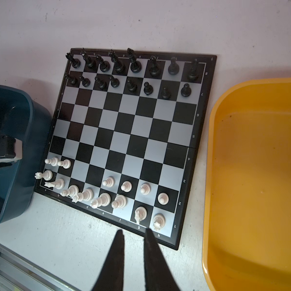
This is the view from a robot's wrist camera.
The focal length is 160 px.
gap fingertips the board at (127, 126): 8.1 inches
